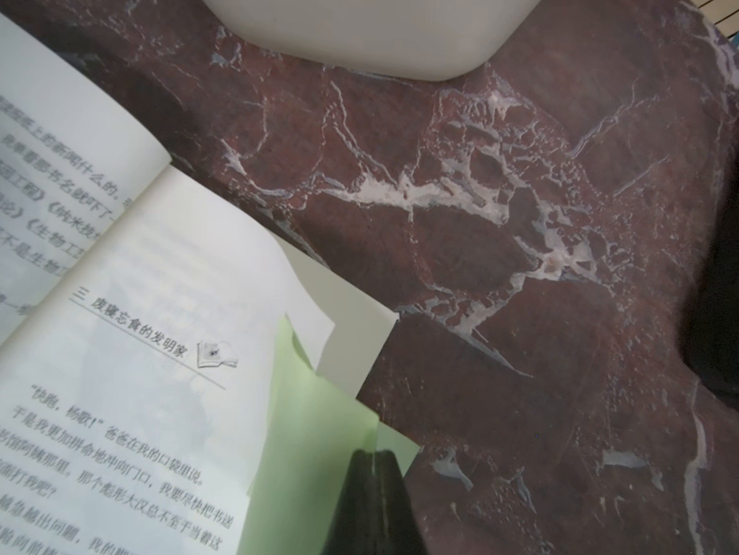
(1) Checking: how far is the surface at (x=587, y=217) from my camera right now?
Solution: 8.5 inches.
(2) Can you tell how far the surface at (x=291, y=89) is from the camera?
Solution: 7.0 inches.
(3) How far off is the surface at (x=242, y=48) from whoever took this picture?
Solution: 6.9 inches.
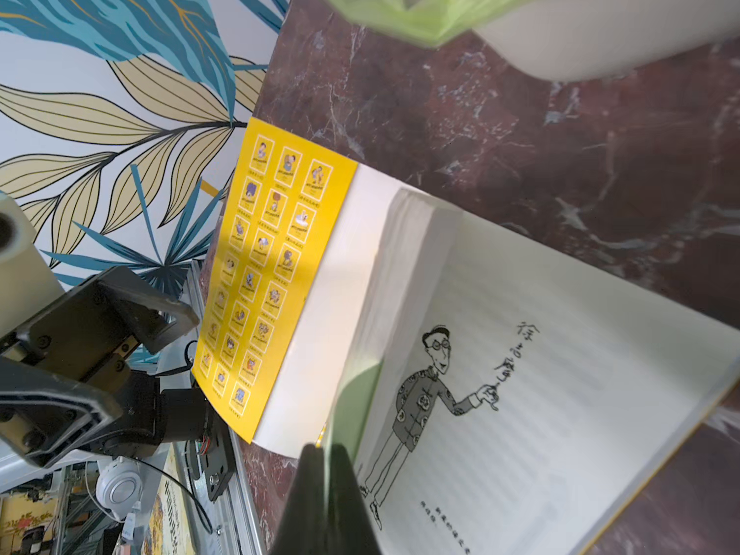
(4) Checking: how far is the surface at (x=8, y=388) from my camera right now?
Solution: 5.6 inches.
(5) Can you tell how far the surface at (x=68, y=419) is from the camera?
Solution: 6.6 inches.
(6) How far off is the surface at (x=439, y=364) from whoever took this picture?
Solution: 8.1 inches.
